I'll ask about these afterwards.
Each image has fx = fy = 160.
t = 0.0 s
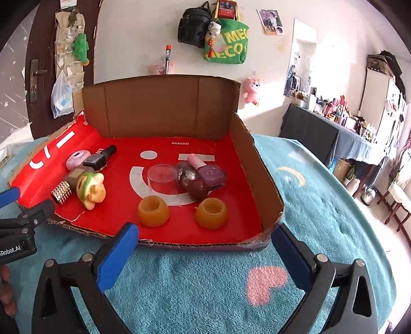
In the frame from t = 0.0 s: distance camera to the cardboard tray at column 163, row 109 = 31.3 centimeters
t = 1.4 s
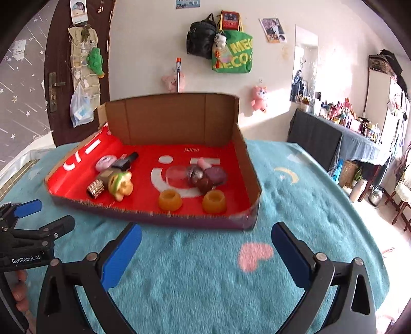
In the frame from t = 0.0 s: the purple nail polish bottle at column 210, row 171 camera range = 22.2 centimeters
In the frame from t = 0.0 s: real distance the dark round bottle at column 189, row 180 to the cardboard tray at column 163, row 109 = 18.9 centimeters
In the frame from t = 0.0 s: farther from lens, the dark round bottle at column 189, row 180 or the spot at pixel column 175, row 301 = the dark round bottle at column 189, row 180
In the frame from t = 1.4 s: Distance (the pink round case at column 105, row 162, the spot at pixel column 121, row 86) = 133.3 centimeters
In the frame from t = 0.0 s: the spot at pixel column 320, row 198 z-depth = 22.8 centimeters
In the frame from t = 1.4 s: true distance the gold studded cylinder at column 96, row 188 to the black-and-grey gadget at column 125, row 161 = 9.3 centimeters
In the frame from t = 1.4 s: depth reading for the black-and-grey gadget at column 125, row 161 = 29.8 centimeters
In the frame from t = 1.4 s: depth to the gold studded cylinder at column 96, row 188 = 22.5 centimeters
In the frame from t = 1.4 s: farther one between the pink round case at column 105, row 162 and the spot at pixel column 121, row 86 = the spot at pixel column 121, row 86
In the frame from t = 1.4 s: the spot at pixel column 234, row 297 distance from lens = 12.8 centimeters
